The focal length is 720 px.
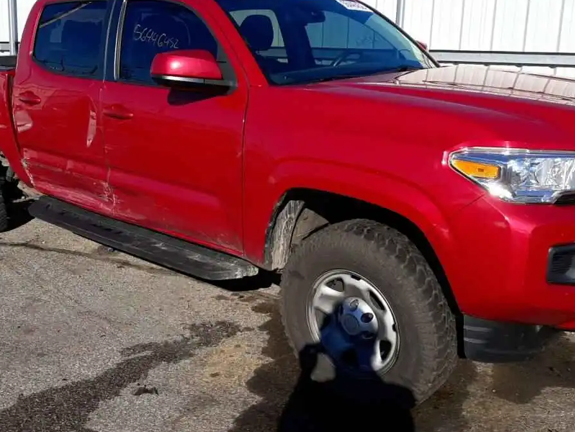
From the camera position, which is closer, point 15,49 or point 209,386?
point 209,386

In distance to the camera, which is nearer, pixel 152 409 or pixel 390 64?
pixel 152 409

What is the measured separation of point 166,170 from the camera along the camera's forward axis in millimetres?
3881

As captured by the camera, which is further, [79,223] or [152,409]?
[79,223]

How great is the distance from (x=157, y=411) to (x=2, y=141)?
2.82m

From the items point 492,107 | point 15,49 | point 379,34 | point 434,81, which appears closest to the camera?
point 492,107

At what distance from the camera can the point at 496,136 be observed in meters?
2.66

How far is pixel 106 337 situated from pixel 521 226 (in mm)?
2433

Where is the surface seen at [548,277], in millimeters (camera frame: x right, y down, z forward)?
(957, 224, 2650)

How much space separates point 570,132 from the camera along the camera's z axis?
2.73 metres

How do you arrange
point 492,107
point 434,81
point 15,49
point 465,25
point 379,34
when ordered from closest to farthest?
point 492,107, point 434,81, point 379,34, point 465,25, point 15,49

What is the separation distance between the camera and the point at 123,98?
408cm

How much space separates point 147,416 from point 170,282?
1.72 m

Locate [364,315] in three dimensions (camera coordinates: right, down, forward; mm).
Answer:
(334, 430, 3156)

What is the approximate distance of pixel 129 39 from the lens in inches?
168

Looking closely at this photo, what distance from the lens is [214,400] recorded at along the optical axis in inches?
133

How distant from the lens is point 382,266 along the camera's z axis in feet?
9.75

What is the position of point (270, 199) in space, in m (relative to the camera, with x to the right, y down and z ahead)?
(-0.08, -0.08, 3.38)

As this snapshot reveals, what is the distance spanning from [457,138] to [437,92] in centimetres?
48

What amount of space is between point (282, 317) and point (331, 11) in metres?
1.93

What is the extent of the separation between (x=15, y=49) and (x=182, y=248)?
27.3 ft

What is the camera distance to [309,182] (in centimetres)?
316

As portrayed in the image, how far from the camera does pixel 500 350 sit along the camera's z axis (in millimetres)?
2878
